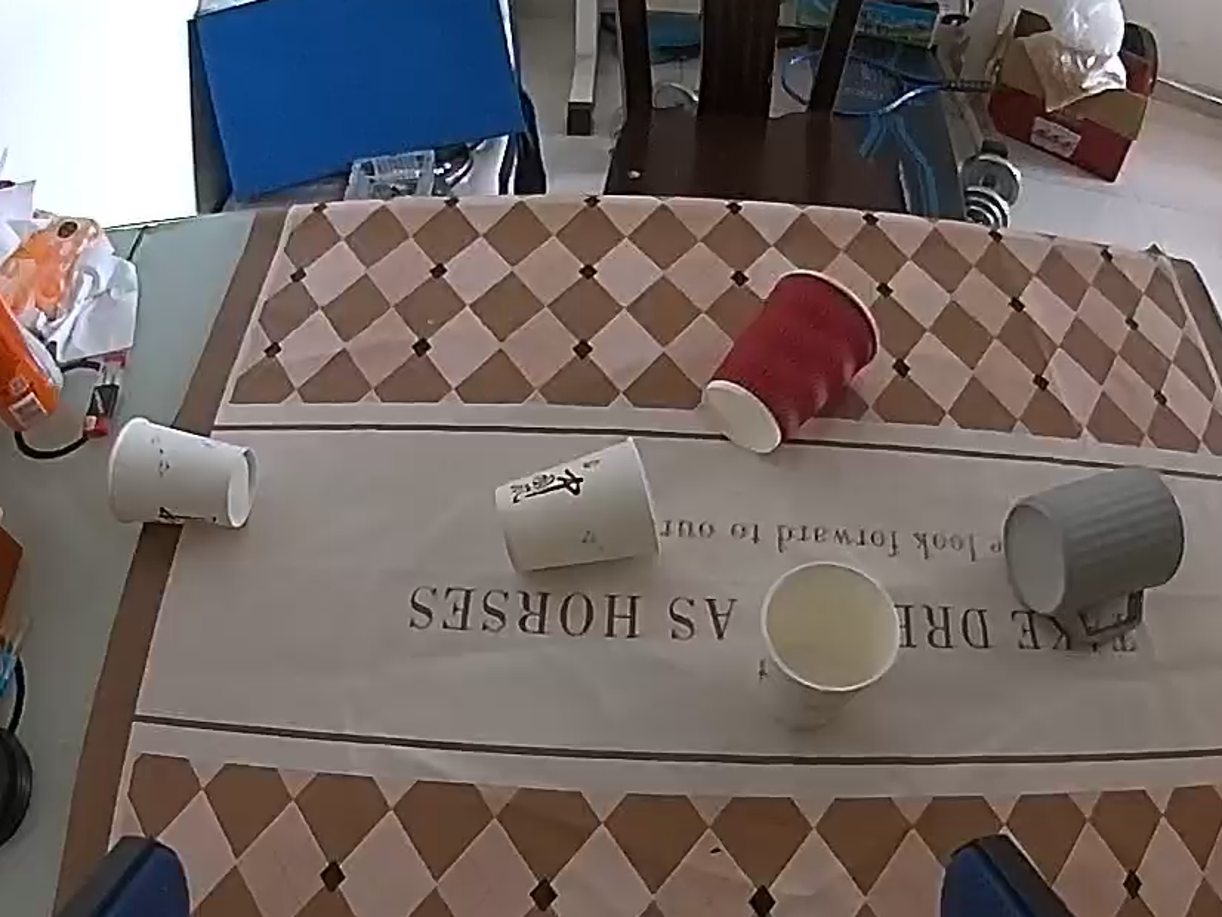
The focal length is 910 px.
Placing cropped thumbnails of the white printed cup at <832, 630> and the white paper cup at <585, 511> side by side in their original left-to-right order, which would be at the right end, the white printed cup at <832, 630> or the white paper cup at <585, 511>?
The white printed cup
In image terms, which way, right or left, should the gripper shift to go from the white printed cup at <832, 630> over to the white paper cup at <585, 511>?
Left
